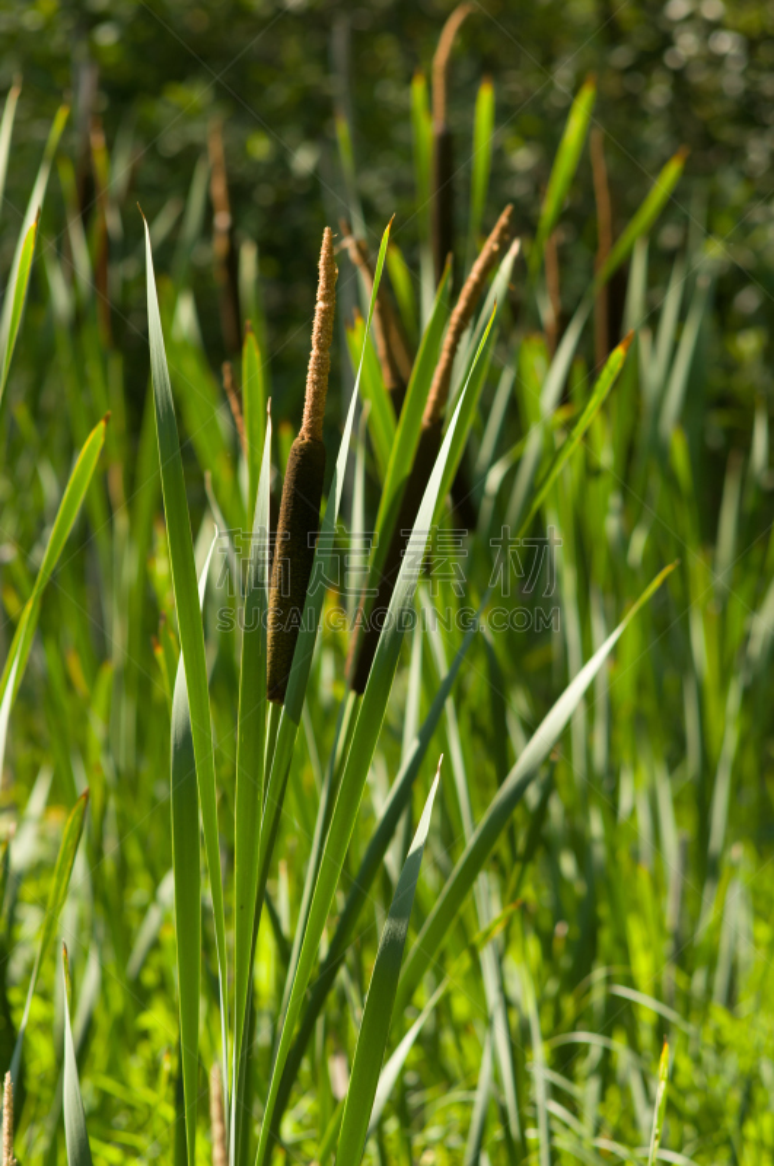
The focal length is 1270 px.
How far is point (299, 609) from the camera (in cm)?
81.5
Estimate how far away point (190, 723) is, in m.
0.790
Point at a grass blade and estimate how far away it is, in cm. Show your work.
Position in the image: (190, 611)
Edge pixels: (143, 220), (225, 1019)
Size in pixels = √((225 − 143)² + (1019 − 220)²) = 803 px
Real size ≈ 47.9 cm
Depth = focal length × real size ÷ size in pixels = 1270 × 47.9 ÷ 803 = 75.8 cm
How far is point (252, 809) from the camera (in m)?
0.780
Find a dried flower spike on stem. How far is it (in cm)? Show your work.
Position in the image: (302, 490)
Edge pixels: (276, 700), (328, 228)
Size in pixels = √((328 − 276)² + (700 − 228)²) = 475 px
Real size ≈ 29.6 cm
Depth = focal length × real size ÷ size in pixels = 1270 × 29.6 ÷ 475 = 79.1 cm
